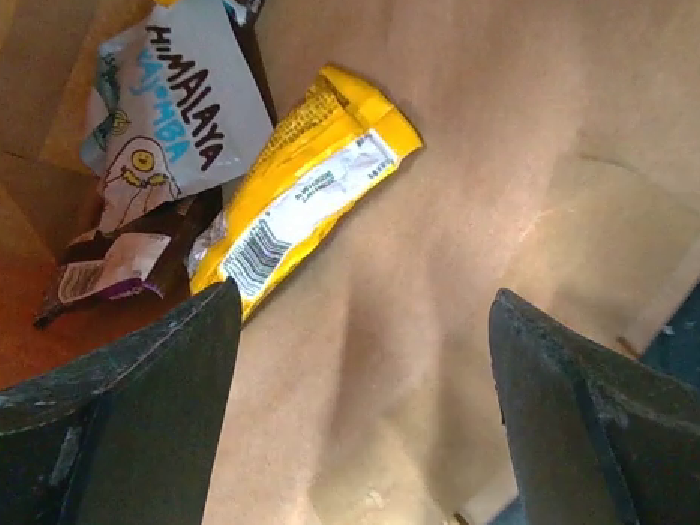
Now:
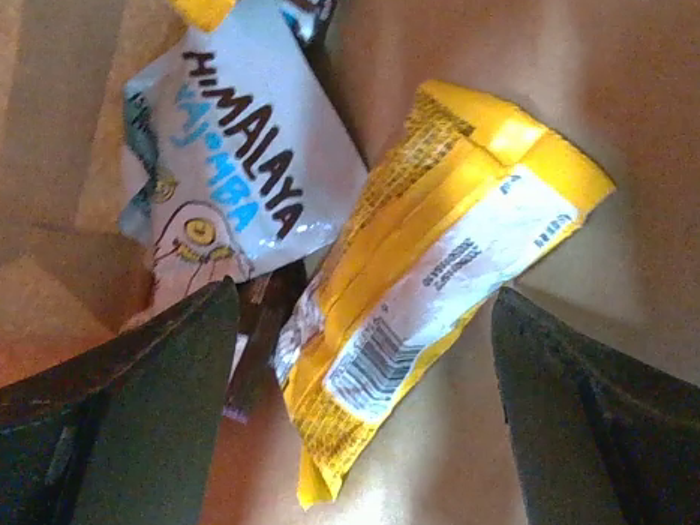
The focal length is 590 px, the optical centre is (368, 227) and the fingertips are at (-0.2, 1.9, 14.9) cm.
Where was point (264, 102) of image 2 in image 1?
[203, 67]
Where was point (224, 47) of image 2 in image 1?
[178, 24]
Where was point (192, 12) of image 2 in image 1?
out of view
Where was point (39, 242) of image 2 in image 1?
[8, 166]
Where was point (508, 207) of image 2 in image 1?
[358, 153]
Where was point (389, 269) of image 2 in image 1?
[275, 188]
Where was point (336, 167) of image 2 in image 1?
[250, 119]
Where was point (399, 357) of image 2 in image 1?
[272, 248]
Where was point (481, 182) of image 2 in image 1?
[345, 135]
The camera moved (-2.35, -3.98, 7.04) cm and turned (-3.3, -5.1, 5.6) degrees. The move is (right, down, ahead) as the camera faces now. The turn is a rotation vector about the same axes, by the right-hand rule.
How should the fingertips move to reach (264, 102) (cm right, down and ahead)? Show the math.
In image 1: (203, 67)
Lens distortion: small
With the camera's turn undone = (203, 67) rotated by (3.3, 5.1, -5.6) degrees = (240, 48)
Parallax in y = 48 − 102 = -54 px
Pixels from centre = 48 − 227 = -179 px
Depth = (focal length × move down − pixels from centre × move ahead) / parallax = (590 × (-3.98) − (-179) × 7.04) / (-54) = (-2348.2 − (-1260.16)) / (-54) = -1088.04 / (-54) = 20.1 cm
Right of the camera = (x − centre x) × depth / focal length = (264 − 368) × 20.1 / 590 = -3.5 cm
Down from the camera = (y − centre y) × depth / focal length = (102 − 227) × 20.1 / 590 = -4.3 cm
From the fingertips = (right, down, depth) − fingertips = (-3.5, -4.3, 20.1) − (-0.2, 1.9, 14.9) = (-3.3, -6.2, 5.2) cm
Is that point where the fingertips would close? no
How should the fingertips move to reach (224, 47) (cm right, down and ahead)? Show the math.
In image 1: (178, 24)
Lens distortion: small
With the camera's turn undone = (178, 24) rotated by (3.3, 5.1, -5.6) degrees = (211, 8)
Parallax in y = 8 − 47 = -39 px
Pixels from centre = 8 − 227 = -219 px
Depth = (focal length × move down − pixels from centre × move ahead) / parallax = (590 × (-3.98) − (-219) × 7.04) / (-39) = (-2348.2 − (-1541.76)) / (-39) = -806.44 / (-39) = 20.7 cm
Right of the camera = (x − centre x) × depth / focal length = (224 − 368) × 20.7 / 590 = -5.1 cm
Down from the camera = (y − centre y) × depth / focal length = (47 − 227) × 20.7 / 590 = -6.3 cm
From the fingertips = (right, down, depth) − fingertips = (-5.1, -6.3, 20.7) − (-0.2, 1.9, 14.9) = (-4.9, -8.2, 5.8) cm
Is that point where the fingertips would close? no
